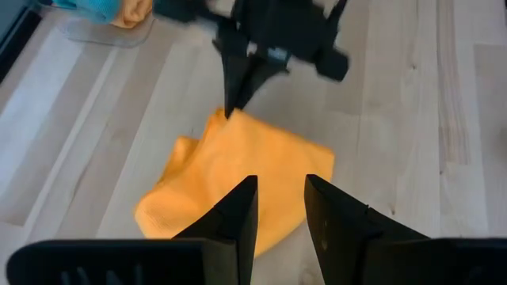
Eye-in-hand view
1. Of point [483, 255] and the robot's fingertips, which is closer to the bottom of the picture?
Point [483, 255]
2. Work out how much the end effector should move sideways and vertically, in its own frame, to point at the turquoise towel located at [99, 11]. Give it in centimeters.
Left: 23 cm / up: 11 cm
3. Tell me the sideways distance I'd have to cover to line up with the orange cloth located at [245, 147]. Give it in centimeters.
Left: 2 cm
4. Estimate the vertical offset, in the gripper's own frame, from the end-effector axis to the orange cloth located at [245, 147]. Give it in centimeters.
Down: 5 cm
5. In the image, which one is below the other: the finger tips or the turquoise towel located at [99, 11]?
The finger tips
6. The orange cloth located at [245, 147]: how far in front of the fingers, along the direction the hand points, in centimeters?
19 cm
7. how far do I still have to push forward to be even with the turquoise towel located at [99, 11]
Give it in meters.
0.30 m
